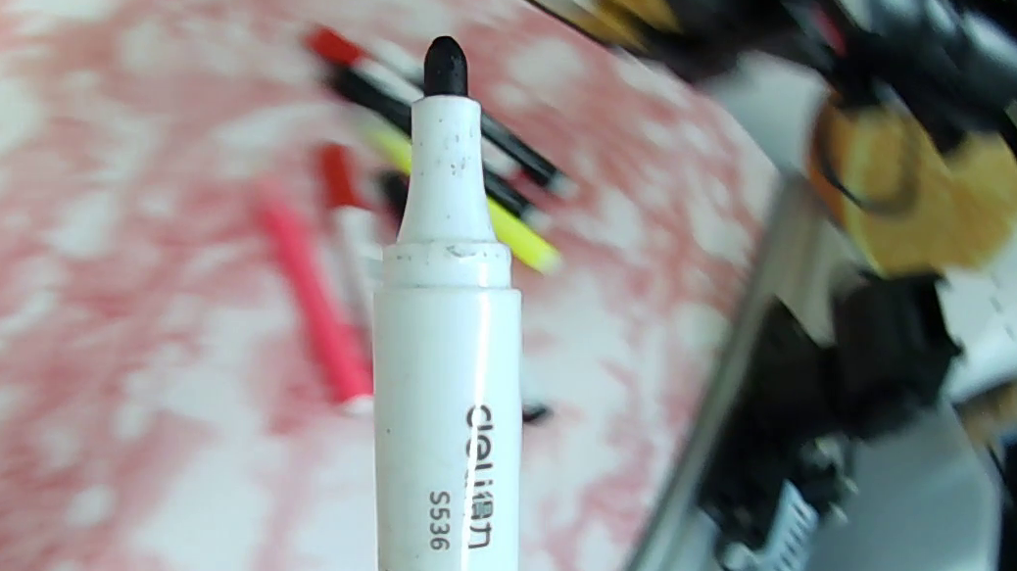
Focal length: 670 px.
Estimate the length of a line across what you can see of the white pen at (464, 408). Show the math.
Actual size ≈ 1.4 cm
Edges: (375, 408), (521, 408)
Size in pixels = 521 - 375 = 146 px
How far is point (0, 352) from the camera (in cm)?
21.6
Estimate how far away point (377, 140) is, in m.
0.35
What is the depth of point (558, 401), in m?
0.34
